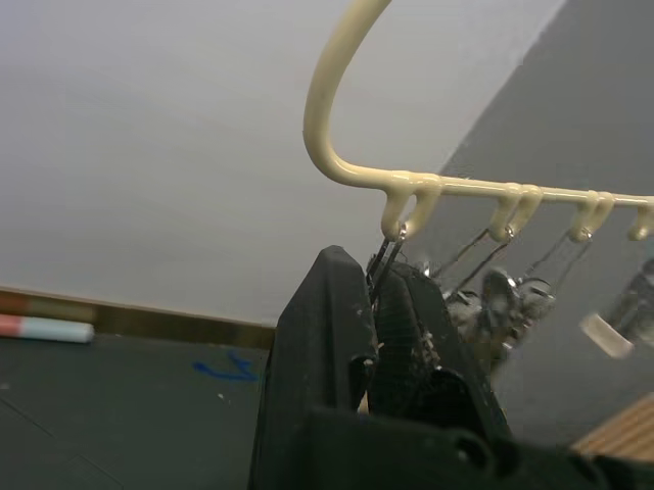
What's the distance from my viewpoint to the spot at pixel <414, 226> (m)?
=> approx. 0.105 m
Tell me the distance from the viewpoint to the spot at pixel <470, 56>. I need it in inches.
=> approx. 34.1 in
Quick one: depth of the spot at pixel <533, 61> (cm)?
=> approx. 82.4 cm
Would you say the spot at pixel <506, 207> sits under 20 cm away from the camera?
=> yes
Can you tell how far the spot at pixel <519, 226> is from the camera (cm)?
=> approx. 12.8 cm
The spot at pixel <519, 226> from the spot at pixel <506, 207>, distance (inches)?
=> approx. 0.5 in
